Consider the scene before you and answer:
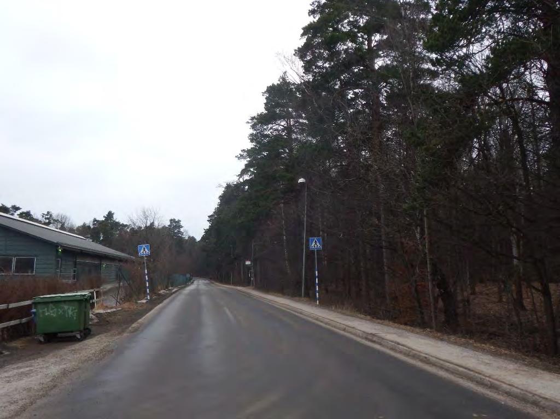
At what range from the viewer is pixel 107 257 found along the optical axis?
43.3m

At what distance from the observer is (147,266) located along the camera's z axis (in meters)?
32.9

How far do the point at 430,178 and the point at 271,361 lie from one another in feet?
22.5

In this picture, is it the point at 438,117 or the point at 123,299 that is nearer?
the point at 438,117

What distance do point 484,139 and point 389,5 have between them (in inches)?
320

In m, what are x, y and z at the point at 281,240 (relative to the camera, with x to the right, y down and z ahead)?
(0.17, 2.71, 43.06)

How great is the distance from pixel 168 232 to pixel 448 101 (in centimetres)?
5069

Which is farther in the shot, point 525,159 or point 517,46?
point 525,159

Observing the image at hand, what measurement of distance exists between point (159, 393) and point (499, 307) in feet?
66.5

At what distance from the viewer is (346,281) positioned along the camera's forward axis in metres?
30.5

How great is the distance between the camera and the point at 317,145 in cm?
2445

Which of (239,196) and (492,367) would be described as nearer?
(492,367)

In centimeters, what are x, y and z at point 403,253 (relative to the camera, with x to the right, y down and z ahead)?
(498, 176, 1956)

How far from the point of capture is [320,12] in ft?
78.8

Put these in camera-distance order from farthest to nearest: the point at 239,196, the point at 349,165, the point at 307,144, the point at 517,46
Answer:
1. the point at 239,196
2. the point at 307,144
3. the point at 349,165
4. the point at 517,46

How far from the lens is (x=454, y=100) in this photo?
1261 cm

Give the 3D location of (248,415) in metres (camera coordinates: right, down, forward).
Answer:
(-0.39, 2.52, 5.94)

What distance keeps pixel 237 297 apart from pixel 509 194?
80.3ft

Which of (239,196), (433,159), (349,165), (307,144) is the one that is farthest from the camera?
(239,196)

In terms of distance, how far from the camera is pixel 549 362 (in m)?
11.2

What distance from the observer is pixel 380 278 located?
79.3 ft

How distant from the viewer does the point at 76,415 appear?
596 centimetres

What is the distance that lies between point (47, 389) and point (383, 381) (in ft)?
17.0
